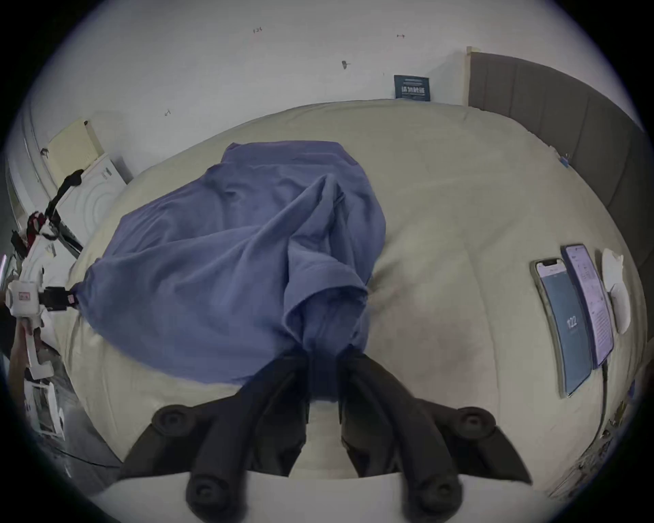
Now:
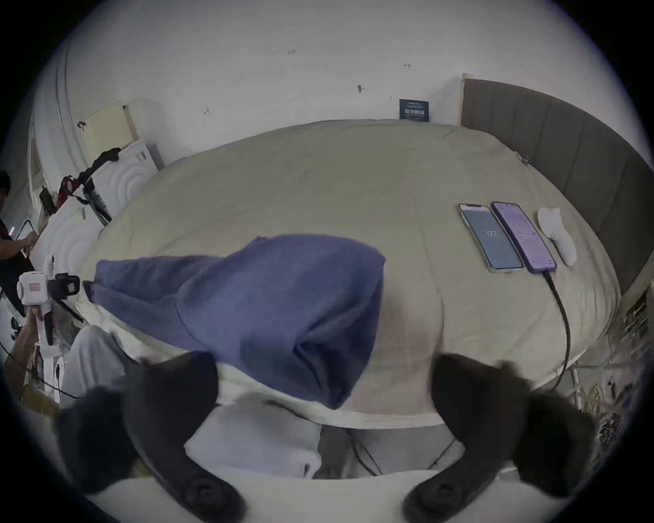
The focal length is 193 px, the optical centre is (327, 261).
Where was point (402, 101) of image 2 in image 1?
[397, 78]
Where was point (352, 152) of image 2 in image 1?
[344, 148]
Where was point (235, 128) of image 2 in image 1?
[201, 127]
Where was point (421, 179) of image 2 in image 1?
[472, 205]
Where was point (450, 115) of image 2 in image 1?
[455, 94]
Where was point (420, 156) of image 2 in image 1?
[453, 154]
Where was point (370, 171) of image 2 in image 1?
[380, 187]
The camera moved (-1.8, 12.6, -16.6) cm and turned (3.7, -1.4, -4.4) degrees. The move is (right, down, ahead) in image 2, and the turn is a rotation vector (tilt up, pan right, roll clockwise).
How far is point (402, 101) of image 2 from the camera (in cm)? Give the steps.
In image 1: (397, 78)
Lens distortion: too large to triangulate
Depth ≈ 78.4 cm
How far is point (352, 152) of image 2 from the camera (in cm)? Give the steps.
In image 1: (344, 148)
Lens distortion: too large to triangulate
Depth ≈ 46.0 cm
